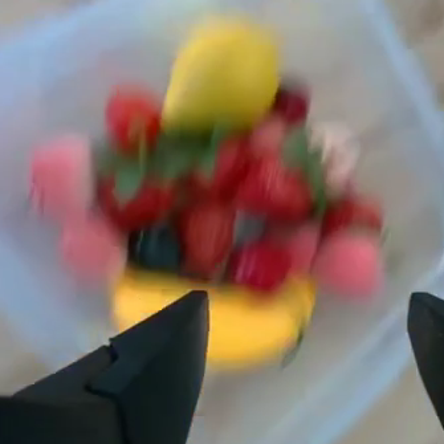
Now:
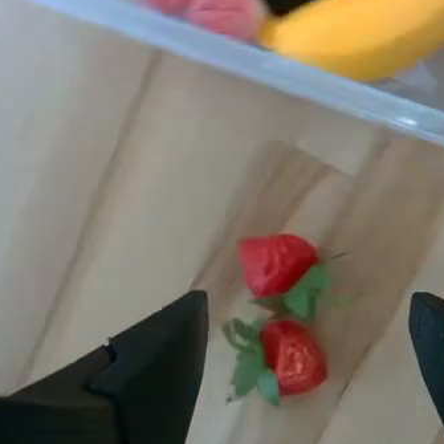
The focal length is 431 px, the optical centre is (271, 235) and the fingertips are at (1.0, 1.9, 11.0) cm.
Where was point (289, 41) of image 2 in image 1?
[124, 309]
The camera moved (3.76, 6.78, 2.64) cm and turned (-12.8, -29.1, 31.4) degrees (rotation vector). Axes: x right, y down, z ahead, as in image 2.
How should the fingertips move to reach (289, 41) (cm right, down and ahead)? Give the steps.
Match in image 1: (124, 309)
Lens distortion: small
Corrected for the turn = (124, 309) rotated by (12.8, 29.1, -31.4) degrees = (372, 218)
Disparity in y = 218 − 41 = 177 px
Pixels from centre = 218 − 235 = -17 px
Depth = (focal length × move down − pixels from centre × move ahead) ÷ disparity = (431 × 6.78 − (-17) × 2.64) ÷ 177 = (2922.18 − (-44.88)) ÷ 177 = 2967.06 ÷ 177 = 16.8 cm
Right of the camera = (x − centre x) × depth ÷ focal length = (289 − 271) × 16.8 ÷ 431 = 0.7 cm
Down from the camera = (y − centre y) × depth ÷ focal length = (41 − 235) × 16.8 ÷ 431 = -7.6 cm
From the fingertips = (right, down, depth) − fingertips = (0.7, -7.6, 16.8) − (1.0, 1.9, 11.0) = (-0.3, -9.5, 5.8) cm
If I closed now, would that point be between the fingertips? no
